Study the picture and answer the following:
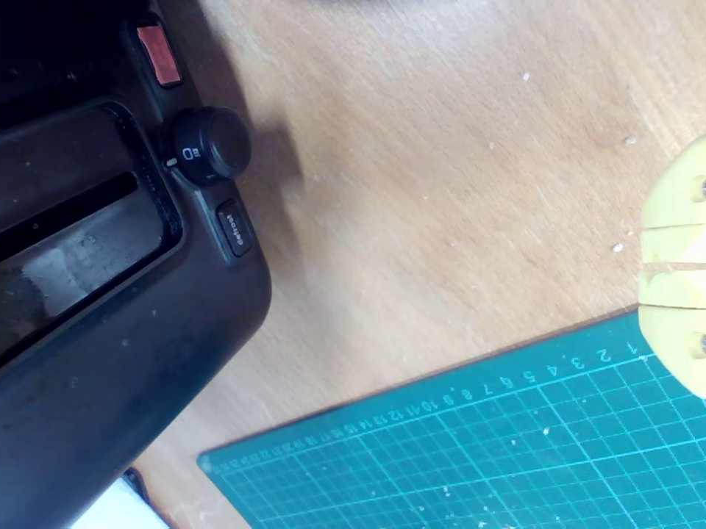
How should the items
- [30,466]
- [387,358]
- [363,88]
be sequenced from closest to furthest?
[30,466] < [363,88] < [387,358]

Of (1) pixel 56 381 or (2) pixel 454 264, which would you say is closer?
(1) pixel 56 381

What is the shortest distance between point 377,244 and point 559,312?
0.107m

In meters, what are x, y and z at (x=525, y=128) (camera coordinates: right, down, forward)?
(0.082, -0.064, 0.262)

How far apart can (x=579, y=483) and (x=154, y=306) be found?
10.96 inches

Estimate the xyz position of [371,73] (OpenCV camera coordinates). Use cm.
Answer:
(0.9, -9.7, 28.0)

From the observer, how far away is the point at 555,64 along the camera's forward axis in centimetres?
24.5

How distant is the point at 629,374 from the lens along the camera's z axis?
29.5cm

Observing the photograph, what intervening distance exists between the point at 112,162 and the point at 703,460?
1.111 feet

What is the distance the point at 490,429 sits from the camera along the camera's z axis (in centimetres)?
35.2

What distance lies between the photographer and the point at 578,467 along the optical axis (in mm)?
337

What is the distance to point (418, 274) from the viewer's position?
0.323m

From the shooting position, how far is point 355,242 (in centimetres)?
33.1

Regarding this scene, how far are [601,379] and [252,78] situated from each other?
25.7 centimetres

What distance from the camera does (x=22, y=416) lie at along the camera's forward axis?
188mm

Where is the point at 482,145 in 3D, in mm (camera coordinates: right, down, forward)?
(64, -59, 273)

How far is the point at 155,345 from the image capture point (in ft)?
0.796

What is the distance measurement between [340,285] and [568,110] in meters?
0.167

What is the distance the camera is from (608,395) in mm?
306

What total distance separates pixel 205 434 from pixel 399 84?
371 mm

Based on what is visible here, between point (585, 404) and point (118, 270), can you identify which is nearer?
point (118, 270)

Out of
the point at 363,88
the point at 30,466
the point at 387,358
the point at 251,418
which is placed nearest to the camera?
the point at 30,466

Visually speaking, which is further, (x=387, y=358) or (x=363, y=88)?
(x=387, y=358)
